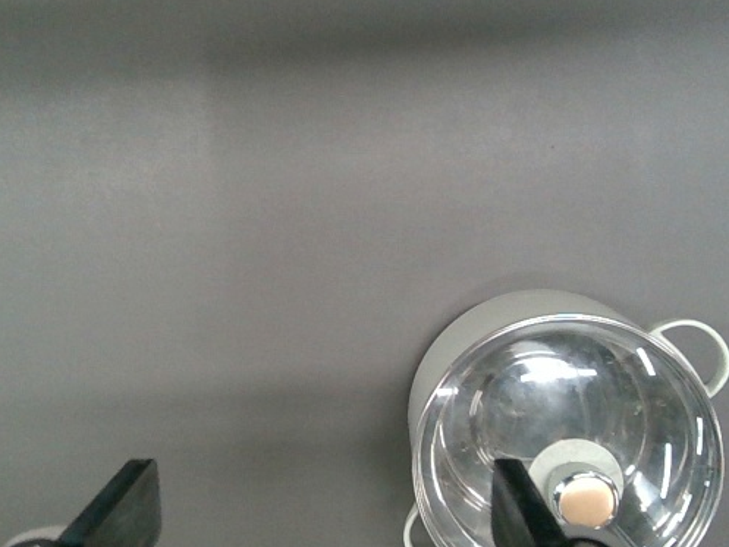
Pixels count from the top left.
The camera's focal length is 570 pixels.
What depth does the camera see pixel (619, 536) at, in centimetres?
46.5 centimetres
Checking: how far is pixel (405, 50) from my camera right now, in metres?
0.554 metres
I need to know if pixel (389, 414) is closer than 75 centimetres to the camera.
yes
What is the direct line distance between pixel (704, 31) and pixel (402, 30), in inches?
11.1 inches
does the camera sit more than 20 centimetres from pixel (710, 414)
yes
